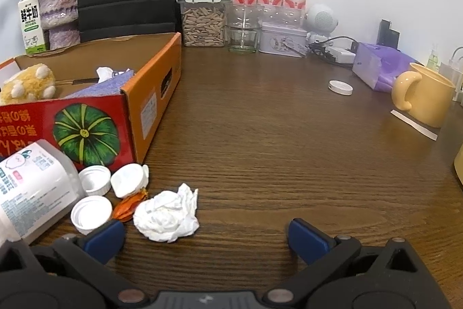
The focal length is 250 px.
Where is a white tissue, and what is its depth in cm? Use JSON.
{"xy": [165, 217], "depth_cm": 14.6}
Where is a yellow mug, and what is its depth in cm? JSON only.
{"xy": [417, 86], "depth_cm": 27.6}
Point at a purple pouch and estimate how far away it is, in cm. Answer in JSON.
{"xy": [377, 65], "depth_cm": 35.3}
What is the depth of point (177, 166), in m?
0.210
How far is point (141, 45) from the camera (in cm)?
34.3
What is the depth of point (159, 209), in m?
0.150
